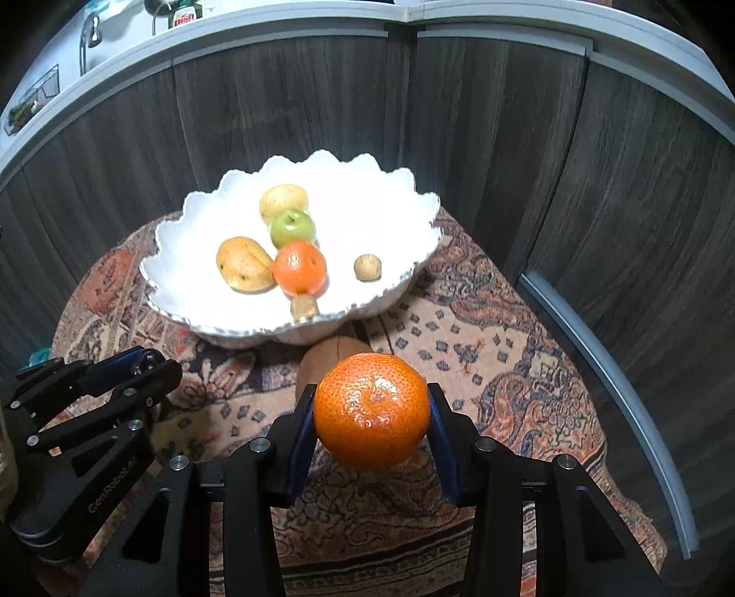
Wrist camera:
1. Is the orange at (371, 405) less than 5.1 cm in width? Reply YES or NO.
YES.
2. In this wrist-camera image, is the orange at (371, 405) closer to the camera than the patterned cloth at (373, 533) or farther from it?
Closer.
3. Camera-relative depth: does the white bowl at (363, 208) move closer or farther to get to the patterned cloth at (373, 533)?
Closer.
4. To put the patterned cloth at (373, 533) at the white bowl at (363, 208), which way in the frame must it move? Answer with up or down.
Up.
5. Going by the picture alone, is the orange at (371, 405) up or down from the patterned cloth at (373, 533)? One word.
Up.
